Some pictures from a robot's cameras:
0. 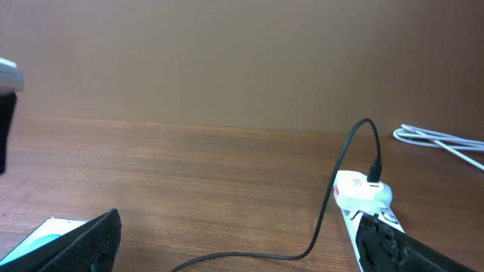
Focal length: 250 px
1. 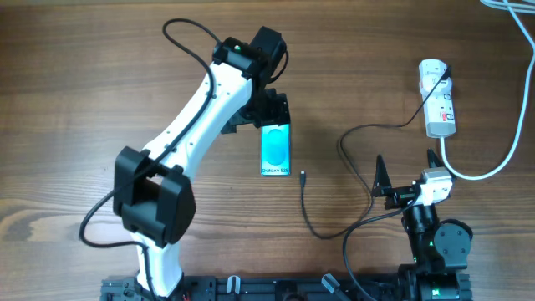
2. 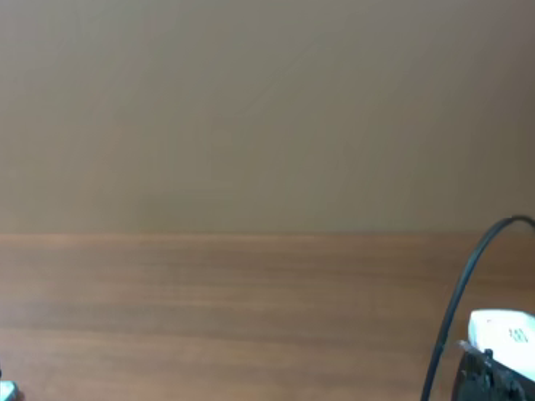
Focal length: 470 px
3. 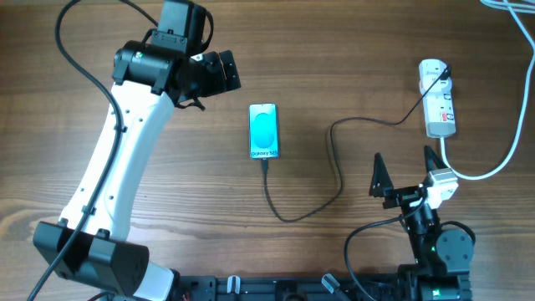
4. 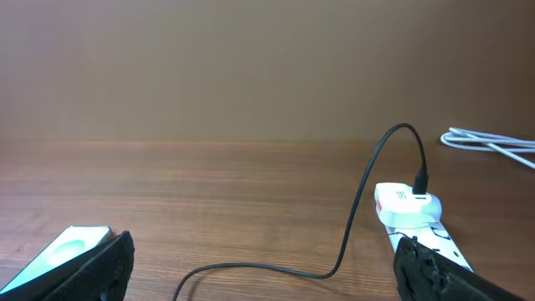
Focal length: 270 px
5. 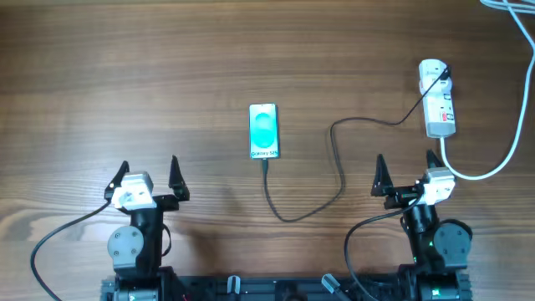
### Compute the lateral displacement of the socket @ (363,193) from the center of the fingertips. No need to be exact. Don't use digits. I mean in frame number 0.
Right by sixteen centimetres.

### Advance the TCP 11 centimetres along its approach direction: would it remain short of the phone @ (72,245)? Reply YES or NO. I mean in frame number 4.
YES.

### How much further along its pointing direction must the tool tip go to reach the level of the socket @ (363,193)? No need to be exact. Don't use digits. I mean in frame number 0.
Nineteen centimetres.

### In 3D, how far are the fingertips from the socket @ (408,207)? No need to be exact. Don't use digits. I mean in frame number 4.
Twenty-eight centimetres.

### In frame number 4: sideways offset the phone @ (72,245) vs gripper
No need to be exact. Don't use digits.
Left by twenty-five centimetres.

